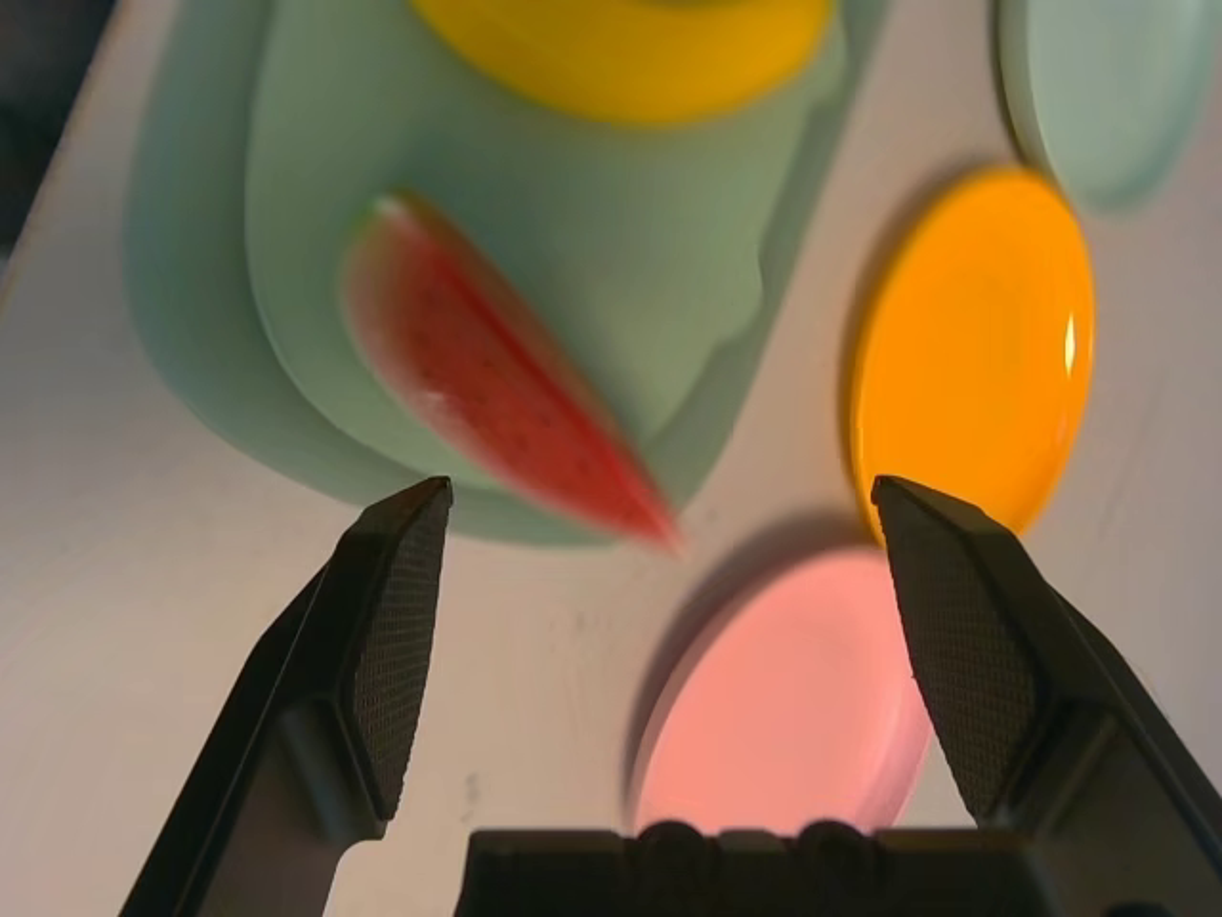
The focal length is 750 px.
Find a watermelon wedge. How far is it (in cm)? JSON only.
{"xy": [451, 342], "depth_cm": 23.3}
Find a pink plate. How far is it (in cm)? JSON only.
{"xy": [787, 725], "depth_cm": 34.1}
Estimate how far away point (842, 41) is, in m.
0.283
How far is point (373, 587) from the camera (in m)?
0.092
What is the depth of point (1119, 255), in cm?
39.0
